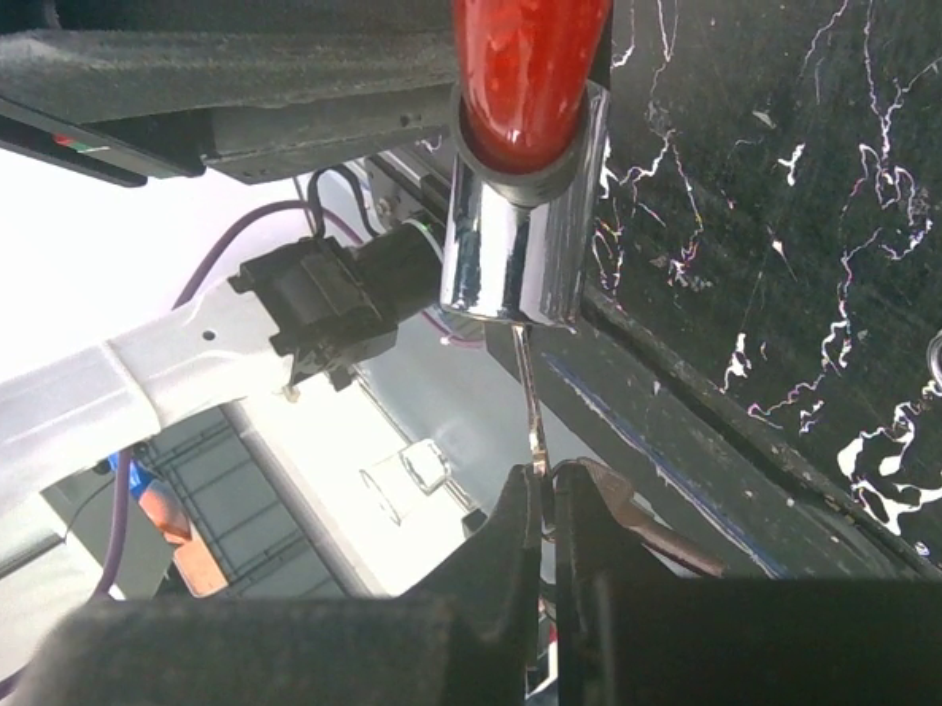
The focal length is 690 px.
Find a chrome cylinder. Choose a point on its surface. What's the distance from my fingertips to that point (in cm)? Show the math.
Where the fingertips would meet: at (527, 470), depth: about 14.9 cm
Chrome cylinder: at (518, 226), depth: about 10.7 cm
Ahead = object depth - fingertip depth = 10.7 - 14.9 = -4.2 cm
Right of the fingertips: about 0.1 cm
Down from the fingertips: about -4.3 cm
Distance = sqrt(ahead^2 + right^2 + down^2) = sqrt((-4.2)^2 + 0.1^2 + (-4.3)^2) = 6.0 cm
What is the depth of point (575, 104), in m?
0.07
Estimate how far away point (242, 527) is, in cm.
245.5
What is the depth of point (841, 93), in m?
0.21
